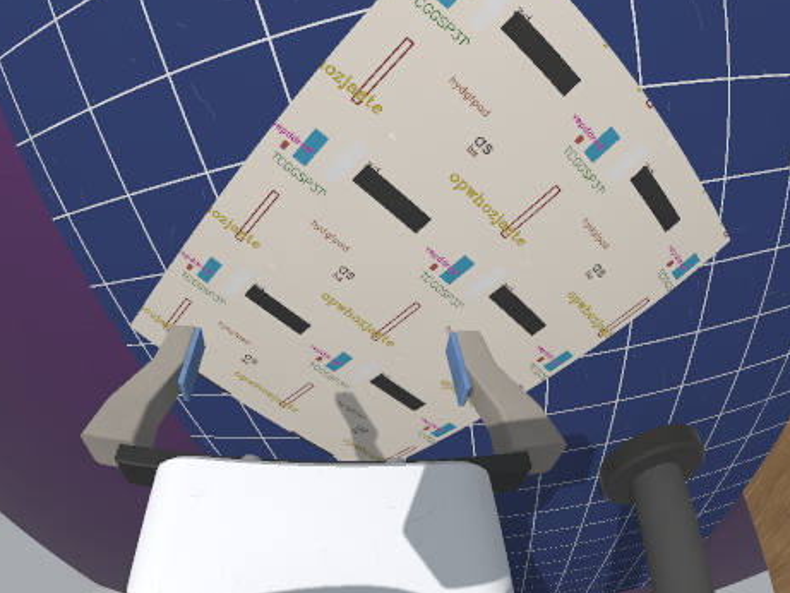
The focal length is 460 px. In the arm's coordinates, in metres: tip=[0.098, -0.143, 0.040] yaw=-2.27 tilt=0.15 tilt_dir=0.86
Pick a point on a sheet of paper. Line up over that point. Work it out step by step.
Sheet of paper: pixel (437, 209)
Spot straight below the gripper: (351, 231)
Gap right in the picture ≈ 0.039 m
Gap up in the picture ≈ 0.016 m
Picture right, in the arm's axes = (cos(yaw), sin(yaw)) = (cos(-2.27), sin(-2.27)) = (-0.644, -0.765)
Picture up, in the arm's axes = (-sin(yaw), cos(yaw)) = (0.765, -0.644)
Move = gap right * picture right + gap up * picture up = 0.039 * (-0.644, -0.765) + 0.016 * (0.765, -0.644) = (-0.013, -0.040) m
Target = tip + move = (0.098, -0.143) + (-0.013, -0.040) = (0.085, -0.183) m
Length of the move = sqrt((-0.013)^2 + (-0.040)^2) = 0.042 m
Already lined up (within 0.02 m)? 0.042 >= 0.02, so no
